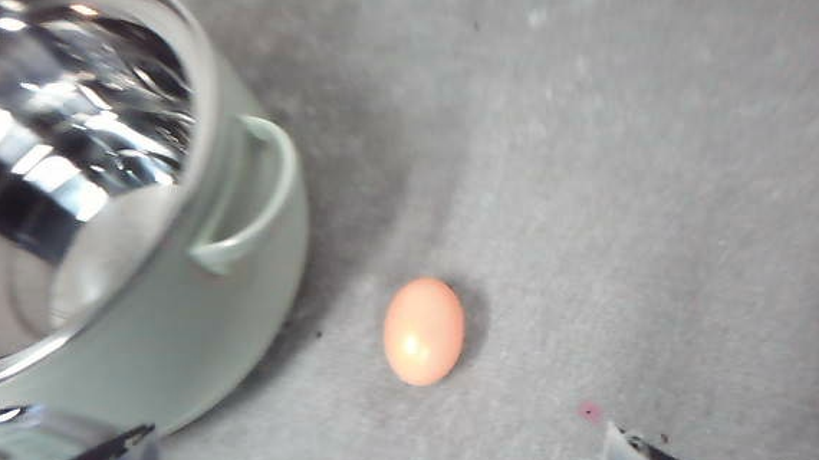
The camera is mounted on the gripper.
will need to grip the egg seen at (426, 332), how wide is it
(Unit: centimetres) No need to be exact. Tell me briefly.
4 centimeters or so.
